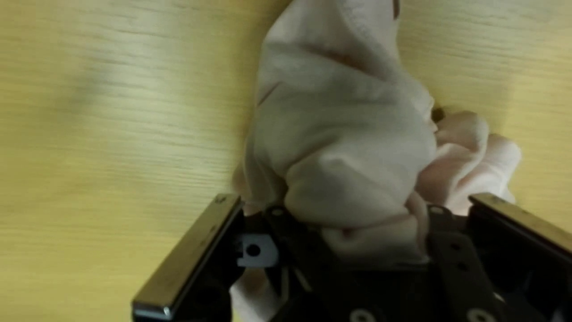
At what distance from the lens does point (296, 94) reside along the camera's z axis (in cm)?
14.6

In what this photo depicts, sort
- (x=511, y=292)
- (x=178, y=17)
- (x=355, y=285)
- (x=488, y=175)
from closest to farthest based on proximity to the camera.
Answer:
(x=355, y=285) < (x=511, y=292) < (x=178, y=17) < (x=488, y=175)

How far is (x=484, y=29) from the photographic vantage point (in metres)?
0.176

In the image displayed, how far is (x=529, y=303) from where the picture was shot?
0.355 ft

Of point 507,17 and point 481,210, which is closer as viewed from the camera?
point 481,210

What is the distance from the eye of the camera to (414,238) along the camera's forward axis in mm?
119

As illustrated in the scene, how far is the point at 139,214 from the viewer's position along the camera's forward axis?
226 millimetres

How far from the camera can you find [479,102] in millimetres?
201

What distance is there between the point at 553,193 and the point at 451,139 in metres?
0.137

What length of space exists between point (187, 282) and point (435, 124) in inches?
6.44

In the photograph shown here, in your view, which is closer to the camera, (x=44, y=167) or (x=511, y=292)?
(x=511, y=292)

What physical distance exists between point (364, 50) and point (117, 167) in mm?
160

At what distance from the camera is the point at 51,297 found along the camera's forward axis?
26.7cm

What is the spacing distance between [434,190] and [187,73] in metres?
0.146

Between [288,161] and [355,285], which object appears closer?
[355,285]

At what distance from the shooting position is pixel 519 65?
19.0cm

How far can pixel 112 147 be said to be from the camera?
0.640 ft

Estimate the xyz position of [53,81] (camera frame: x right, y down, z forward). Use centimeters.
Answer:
(-12.1, -4.2, 17.0)

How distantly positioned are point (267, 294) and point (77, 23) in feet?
0.497

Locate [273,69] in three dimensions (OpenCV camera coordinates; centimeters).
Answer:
(-0.6, -4.3, 15.1)

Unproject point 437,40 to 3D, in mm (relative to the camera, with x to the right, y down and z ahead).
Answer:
(81, -66, 177)

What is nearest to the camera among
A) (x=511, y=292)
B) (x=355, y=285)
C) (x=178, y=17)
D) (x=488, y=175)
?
(x=355, y=285)
